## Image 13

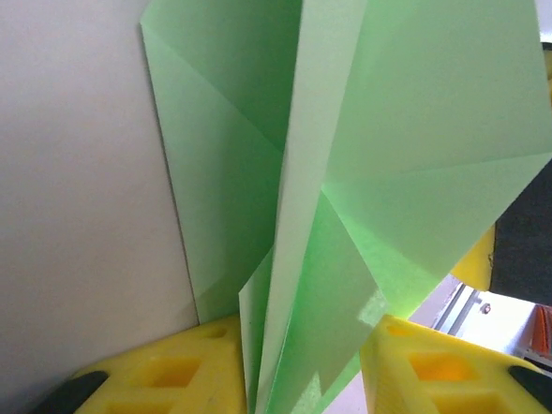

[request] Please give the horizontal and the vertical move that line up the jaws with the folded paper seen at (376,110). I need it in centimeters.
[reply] 1.3 cm right, 5.6 cm up
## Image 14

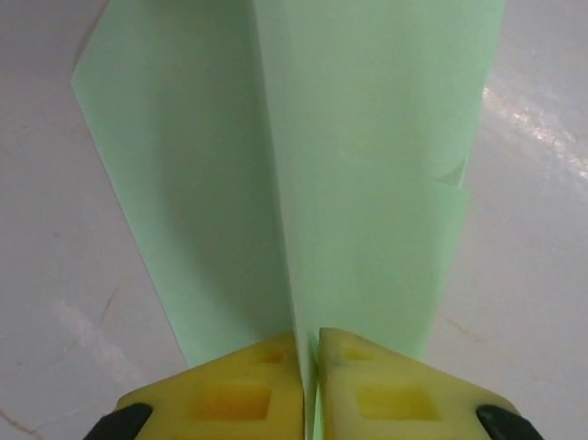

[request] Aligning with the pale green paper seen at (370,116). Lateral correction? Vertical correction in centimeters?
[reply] 1.2 cm right, 3.9 cm up
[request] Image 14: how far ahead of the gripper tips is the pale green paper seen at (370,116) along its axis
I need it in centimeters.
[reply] 3.3 cm
